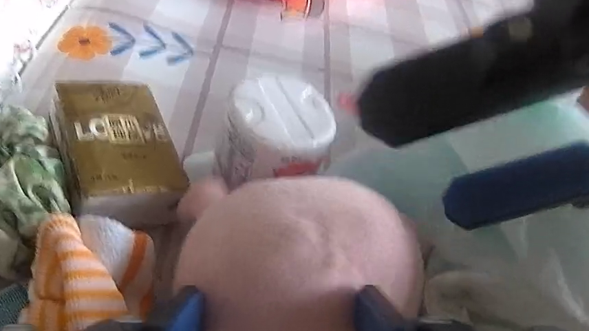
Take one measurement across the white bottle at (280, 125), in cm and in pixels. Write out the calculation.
Physical size ≈ 5.0 cm
Edges: (226, 133), (334, 118)
Size in the image = sqrt((334 - 226)^2 + (133 - 118)^2) = 109 px
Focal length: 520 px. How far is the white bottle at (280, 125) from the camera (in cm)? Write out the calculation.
Depth = focal length * physical size / size in the image = 520 * 5.0 / 109 = 23.9 cm
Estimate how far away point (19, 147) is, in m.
0.213
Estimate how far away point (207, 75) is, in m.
0.325
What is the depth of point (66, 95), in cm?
23.4
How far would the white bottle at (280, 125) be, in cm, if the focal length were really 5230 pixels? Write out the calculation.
Depth = focal length * physical size / size in the image = 5230 * 5.0 / 109 = 239.9 cm
